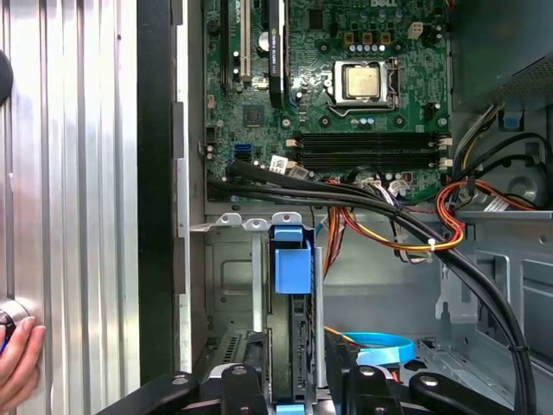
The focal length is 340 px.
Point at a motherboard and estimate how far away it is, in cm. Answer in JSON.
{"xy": [325, 88], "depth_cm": 34.4}
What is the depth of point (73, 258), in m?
0.361
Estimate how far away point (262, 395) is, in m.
0.093
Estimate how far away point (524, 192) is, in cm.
35.2
